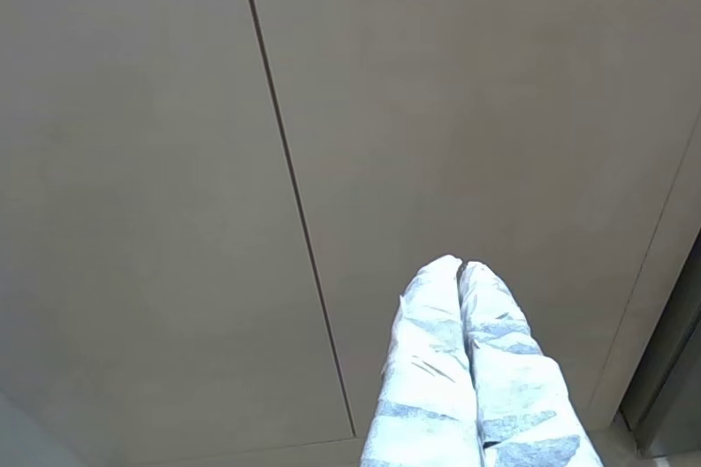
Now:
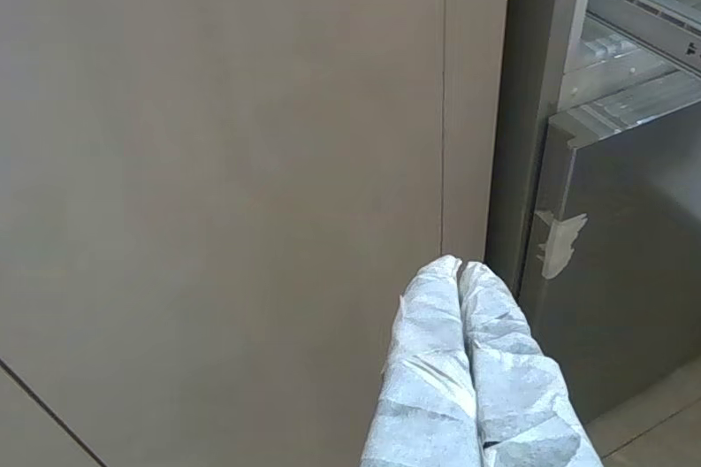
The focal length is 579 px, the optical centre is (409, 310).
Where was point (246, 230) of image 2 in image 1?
[509, 133]
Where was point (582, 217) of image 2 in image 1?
out of view
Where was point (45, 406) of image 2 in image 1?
[307, 240]
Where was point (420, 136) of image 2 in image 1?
[687, 86]
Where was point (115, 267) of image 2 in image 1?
[403, 136]
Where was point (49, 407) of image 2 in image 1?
[309, 242]
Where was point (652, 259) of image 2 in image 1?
out of view
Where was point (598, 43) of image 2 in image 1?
out of view
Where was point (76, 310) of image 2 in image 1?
[362, 164]
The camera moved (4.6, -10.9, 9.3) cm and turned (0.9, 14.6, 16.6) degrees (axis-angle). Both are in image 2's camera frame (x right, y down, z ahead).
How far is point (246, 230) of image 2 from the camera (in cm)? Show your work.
Same point in image 1: (509, 133)
Lens distortion: small
Corrected for the turn = (509, 133) rotated by (-0.9, -14.6, -16.6) degrees = (309, 143)
Parallax in y = 143 - 230 = -87 px
Pixels from centre = 143 - 310 = -167 px
Depth = (focal length * move down - pixels from centre * move ahead) / parallax = (579 * (-10.9) - (-167) * 9.3) / (-87) = (-6311.1 - (-1553.1)) / (-87) = -4758 / (-87) = 54.7 cm
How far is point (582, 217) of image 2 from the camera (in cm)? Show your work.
Same point in image 1: out of view, so can't triangulate
Depth ~ 65.4 cm
